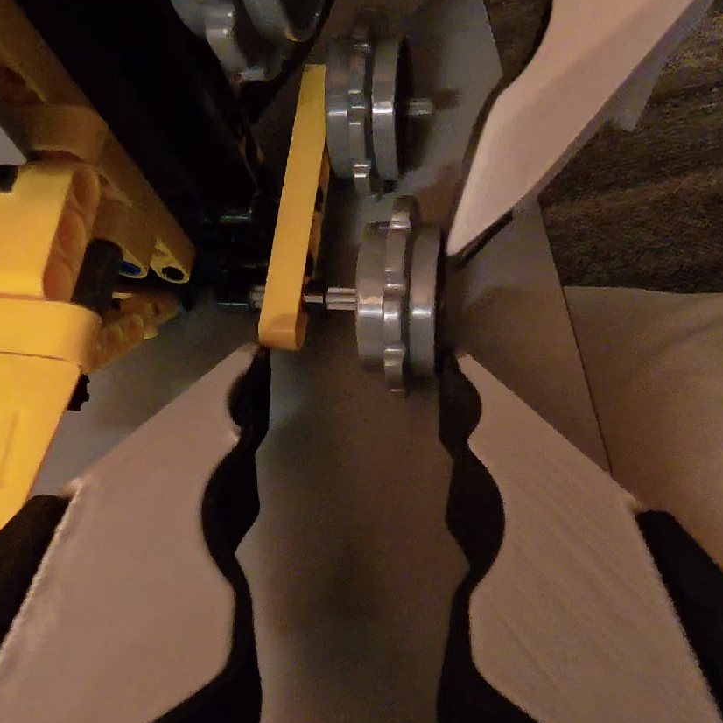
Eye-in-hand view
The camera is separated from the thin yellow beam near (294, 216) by 5.9 inches.
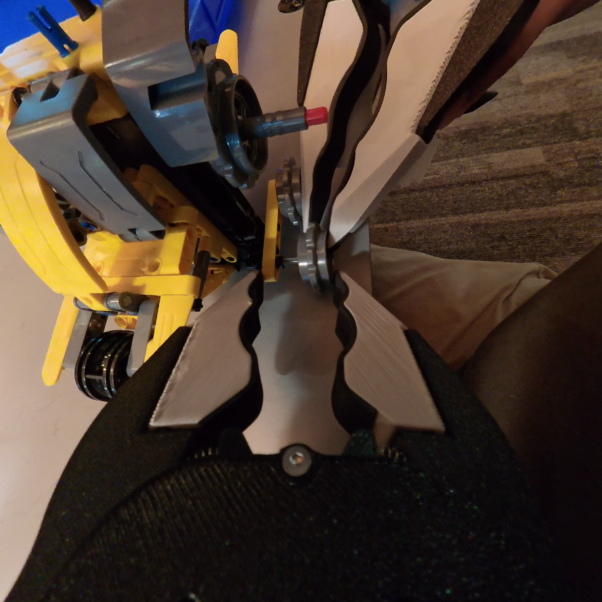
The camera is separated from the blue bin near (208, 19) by 8.8 inches.
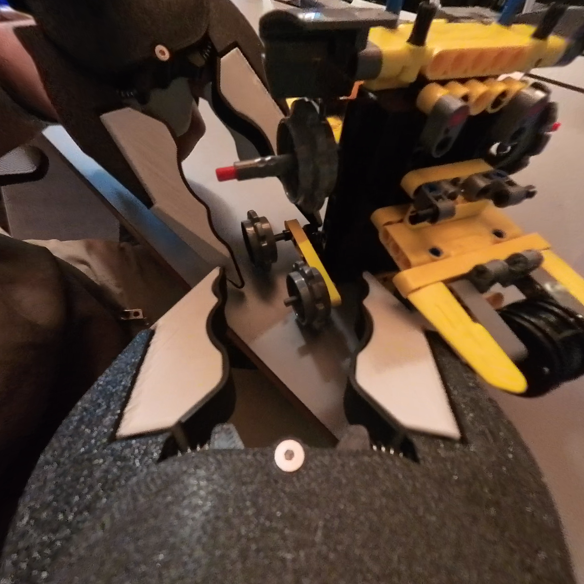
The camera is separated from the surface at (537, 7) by 41.2 inches.
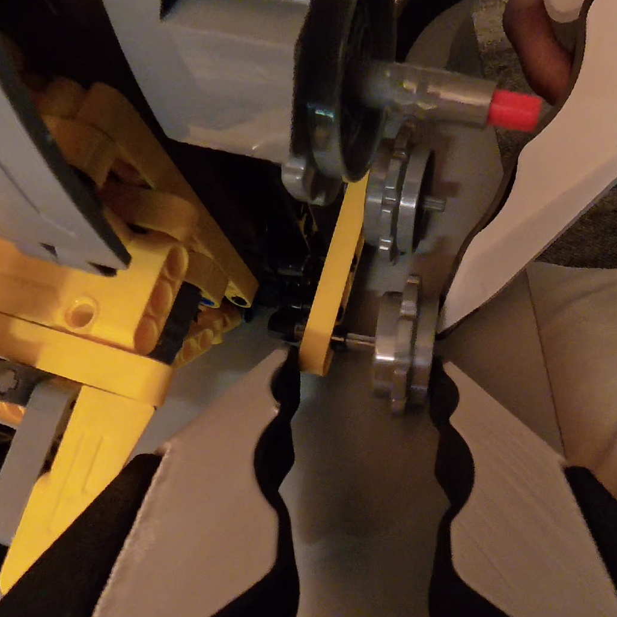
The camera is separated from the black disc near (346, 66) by 3.2 inches.
